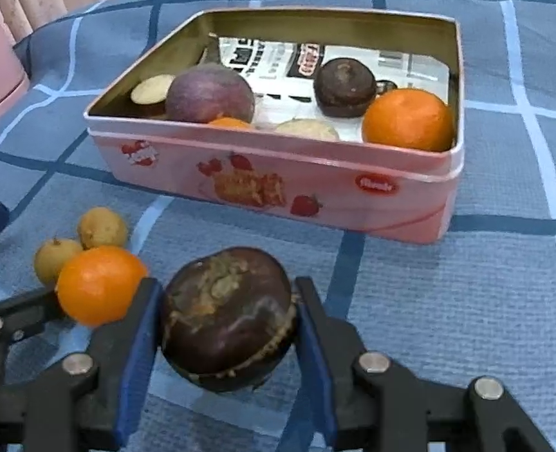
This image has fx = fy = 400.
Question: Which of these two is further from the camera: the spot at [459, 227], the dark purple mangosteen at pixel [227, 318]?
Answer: spot at [459, 227]

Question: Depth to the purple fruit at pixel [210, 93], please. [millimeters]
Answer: 200

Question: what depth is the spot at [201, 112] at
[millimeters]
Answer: 201

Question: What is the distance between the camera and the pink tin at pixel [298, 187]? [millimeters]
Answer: 173

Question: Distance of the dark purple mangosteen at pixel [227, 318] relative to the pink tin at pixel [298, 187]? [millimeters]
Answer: 89

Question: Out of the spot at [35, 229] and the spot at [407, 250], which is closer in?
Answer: spot at [407, 250]

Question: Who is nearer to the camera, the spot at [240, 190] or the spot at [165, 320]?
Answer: spot at [165, 320]

